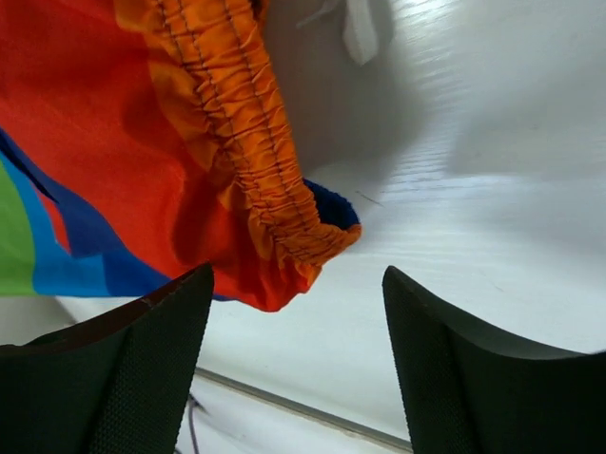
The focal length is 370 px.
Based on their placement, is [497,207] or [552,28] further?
[497,207]

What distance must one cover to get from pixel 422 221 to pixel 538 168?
0.184 feet

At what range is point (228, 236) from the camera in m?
0.152

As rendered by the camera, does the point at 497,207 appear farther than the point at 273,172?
Yes

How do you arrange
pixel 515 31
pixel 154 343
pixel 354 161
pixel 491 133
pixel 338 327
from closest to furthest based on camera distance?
pixel 154 343 < pixel 515 31 < pixel 491 133 < pixel 354 161 < pixel 338 327

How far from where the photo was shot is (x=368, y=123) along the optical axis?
16.6 cm

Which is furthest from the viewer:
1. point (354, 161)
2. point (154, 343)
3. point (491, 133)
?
point (354, 161)

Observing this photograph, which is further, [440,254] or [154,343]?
[440,254]

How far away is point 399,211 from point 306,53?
86mm

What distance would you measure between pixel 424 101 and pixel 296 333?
224mm

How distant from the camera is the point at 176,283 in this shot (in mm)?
122

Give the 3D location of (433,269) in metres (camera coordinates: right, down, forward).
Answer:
(0.069, 0.022, 0.195)

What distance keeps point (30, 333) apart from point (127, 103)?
81.8cm

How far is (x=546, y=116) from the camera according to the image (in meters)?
0.128

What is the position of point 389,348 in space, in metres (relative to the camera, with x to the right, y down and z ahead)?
(0.060, 0.084, 0.257)

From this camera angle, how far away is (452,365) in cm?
7.6

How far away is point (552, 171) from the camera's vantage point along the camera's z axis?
0.449ft

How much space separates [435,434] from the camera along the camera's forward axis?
0.286 ft

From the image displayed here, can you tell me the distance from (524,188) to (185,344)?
0.458ft

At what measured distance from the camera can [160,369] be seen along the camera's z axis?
101 mm

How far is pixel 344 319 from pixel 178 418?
0.164 m

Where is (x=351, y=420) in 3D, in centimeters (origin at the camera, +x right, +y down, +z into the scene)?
(4.7, 18.5, 35.5)

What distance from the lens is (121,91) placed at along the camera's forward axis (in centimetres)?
13.1
